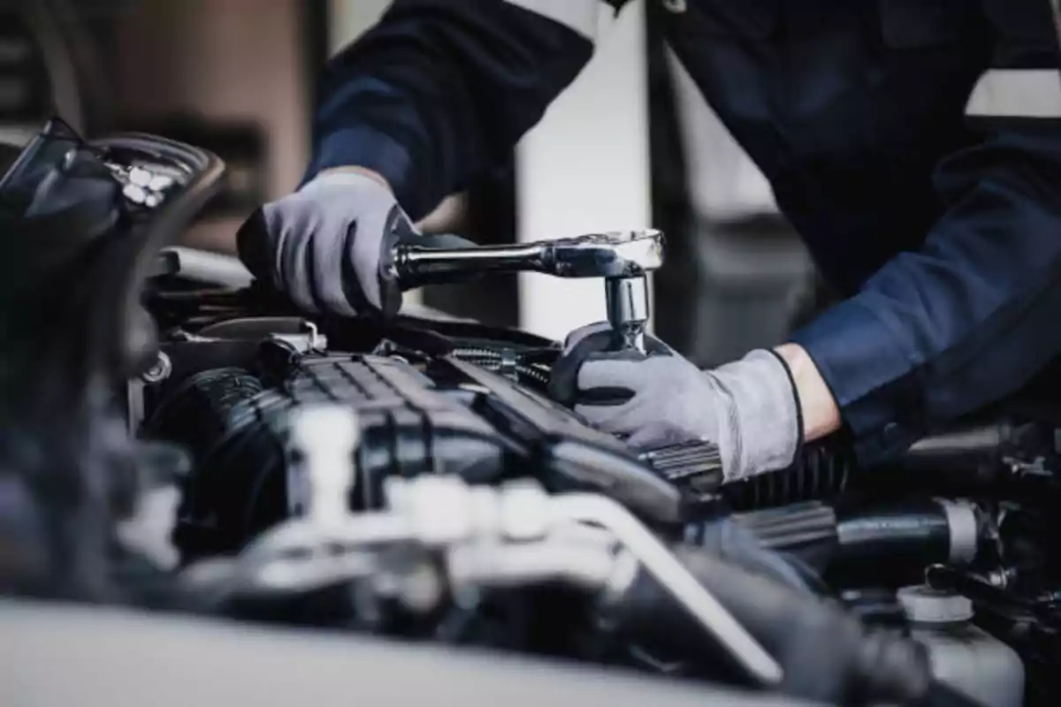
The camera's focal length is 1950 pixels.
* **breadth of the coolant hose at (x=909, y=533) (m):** 0.04
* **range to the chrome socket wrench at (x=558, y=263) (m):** 1.41
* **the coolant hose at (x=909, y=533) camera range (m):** 1.48
